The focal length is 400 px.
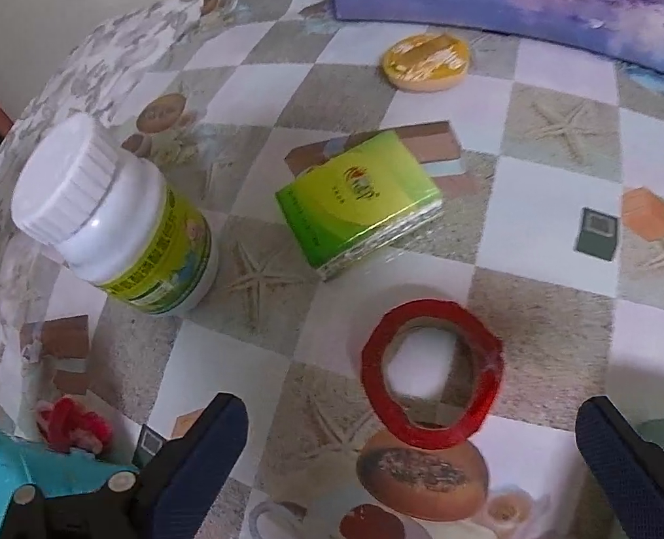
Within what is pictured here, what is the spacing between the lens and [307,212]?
0.565 ft

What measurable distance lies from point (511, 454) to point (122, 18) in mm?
643

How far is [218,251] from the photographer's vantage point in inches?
7.98

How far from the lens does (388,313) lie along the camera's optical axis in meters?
0.154

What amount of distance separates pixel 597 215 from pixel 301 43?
235mm

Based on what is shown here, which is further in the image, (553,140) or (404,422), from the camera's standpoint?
(553,140)

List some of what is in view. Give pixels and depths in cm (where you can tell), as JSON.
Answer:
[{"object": "white bottle", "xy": [114, 225], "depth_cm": 13.5}, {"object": "small dark chip", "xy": [597, 230], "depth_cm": 15.5}, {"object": "green tissue pack", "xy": [358, 205], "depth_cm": 16.6}, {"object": "red tape ring", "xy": [431, 375]}, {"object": "red scrunchie", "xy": [73, 423]}, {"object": "gold tin", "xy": [425, 60], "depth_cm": 20.2}]

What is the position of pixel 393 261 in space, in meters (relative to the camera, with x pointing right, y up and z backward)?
(0.027, 0.004, -0.177)

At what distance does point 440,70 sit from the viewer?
19.7 centimetres

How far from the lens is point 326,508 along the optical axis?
0.470ft

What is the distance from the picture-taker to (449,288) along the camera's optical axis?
0.165m

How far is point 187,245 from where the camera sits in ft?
0.562

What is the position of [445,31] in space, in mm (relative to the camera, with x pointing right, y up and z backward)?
(71, 166, -235)

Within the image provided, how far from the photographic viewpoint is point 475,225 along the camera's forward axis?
173 millimetres

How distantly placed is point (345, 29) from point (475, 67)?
10.9cm

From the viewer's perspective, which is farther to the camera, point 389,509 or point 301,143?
point 301,143

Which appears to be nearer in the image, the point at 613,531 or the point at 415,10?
the point at 613,531

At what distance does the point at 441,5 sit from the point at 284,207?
0.184m
